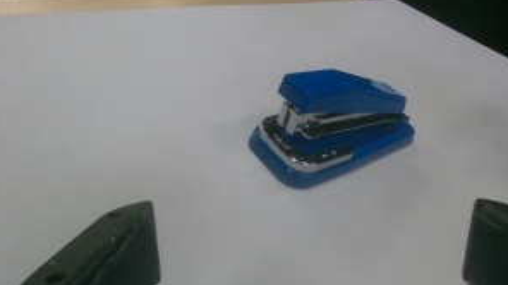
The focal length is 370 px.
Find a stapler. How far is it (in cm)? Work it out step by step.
Pixel: (338, 126)
Endpoints: (305, 72), (347, 170)
Size in pixels = √((347 - 305)² + (170 - 72)²) = 107 px
Actual size ≈ 6.9 cm
Distance = focal length · actual size / size in pixels = 370 · 6.9 / 107 = 23.9 cm
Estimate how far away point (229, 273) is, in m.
0.18
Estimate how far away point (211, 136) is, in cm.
25.0
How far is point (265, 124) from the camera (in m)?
0.24
